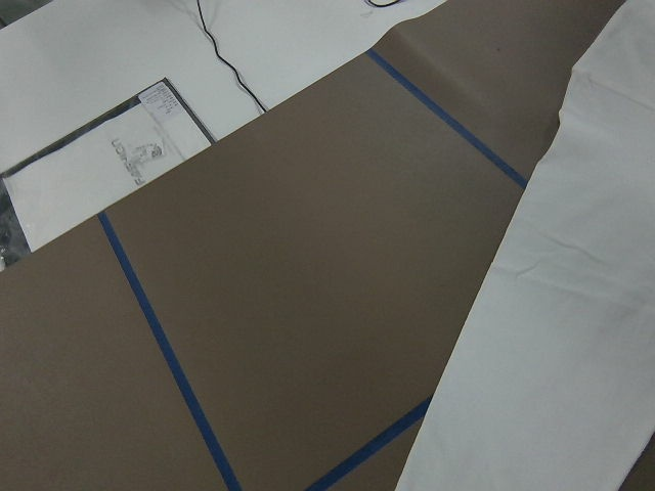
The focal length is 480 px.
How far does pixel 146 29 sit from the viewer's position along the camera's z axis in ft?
2.941

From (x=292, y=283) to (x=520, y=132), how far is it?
30.6 centimetres

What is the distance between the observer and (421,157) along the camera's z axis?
21.23 inches

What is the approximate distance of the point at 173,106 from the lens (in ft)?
2.573

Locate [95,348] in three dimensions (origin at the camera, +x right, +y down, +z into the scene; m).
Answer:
(-0.240, 0.103, 0.491)

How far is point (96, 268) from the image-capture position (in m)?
0.537

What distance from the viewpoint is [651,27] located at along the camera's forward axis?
575 millimetres

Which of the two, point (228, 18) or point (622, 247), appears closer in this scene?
point (622, 247)

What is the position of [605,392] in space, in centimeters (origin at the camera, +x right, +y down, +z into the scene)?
(23.3, 12.1, 39.9)

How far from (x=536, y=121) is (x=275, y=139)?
304 millimetres

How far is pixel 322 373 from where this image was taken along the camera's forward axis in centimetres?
44.3

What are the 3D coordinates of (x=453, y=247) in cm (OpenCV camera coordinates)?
(12.8, -0.1, 48.3)

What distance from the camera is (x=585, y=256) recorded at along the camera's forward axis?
17.97 inches

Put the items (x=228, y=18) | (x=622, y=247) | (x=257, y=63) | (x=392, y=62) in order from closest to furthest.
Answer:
(x=622, y=247) < (x=392, y=62) < (x=257, y=63) < (x=228, y=18)

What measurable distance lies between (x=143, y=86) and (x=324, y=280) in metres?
0.557

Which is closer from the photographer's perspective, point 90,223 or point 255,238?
point 255,238

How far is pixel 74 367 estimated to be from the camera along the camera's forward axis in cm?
48.4

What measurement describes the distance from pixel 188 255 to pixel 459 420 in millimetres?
323

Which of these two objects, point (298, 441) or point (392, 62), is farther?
point (392, 62)

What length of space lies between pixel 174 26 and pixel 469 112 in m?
0.614

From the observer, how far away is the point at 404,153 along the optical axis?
0.545m

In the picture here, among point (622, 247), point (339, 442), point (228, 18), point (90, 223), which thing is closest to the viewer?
point (339, 442)

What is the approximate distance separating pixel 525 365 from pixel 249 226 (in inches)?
12.29
